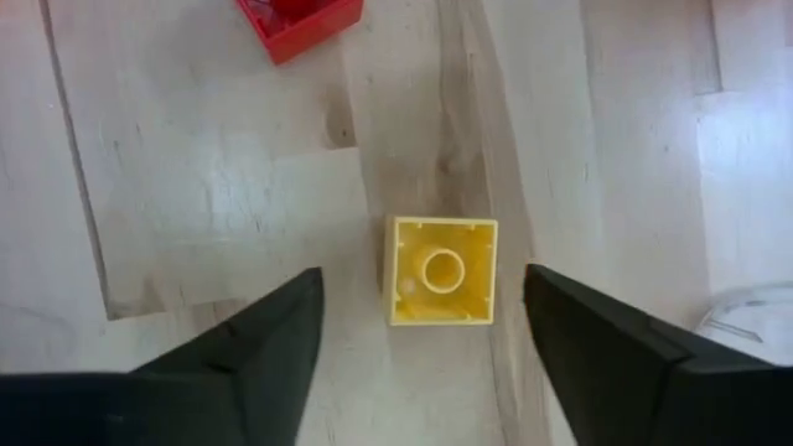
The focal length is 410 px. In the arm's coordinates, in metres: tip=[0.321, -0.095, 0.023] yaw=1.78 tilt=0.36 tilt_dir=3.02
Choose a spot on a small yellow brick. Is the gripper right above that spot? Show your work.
Small yellow brick: at (441, 269)
Going straight down, the gripper lands at: (420, 278)
Offset right in the picture ~ 0.008 m
Offset up in the picture ~ 0.002 m
Picture right, in the arm's axes = (cos(yaw), sin(yaw)) = (cos(1.78), sin(1.78)) = (-0.208, 0.978)
Picture up, in the arm's axes = (-sin(yaw), cos(yaw)) = (-0.978, -0.208)
Move = offset right * picture right + offset up * picture up = 0.008 * (-0.208, 0.978) + 0.002 * (-0.978, -0.208) = (-0.004, 0.007) m
New position = tip + move = (0.321, -0.095) + (-0.004, 0.007) = (0.317, -0.088) m
Distance to move = sqrt((-0.004)**2 + 0.007**2) = 0.008 m
Lined up (within 0.02 m)? 0.008 < 0.02, so yes
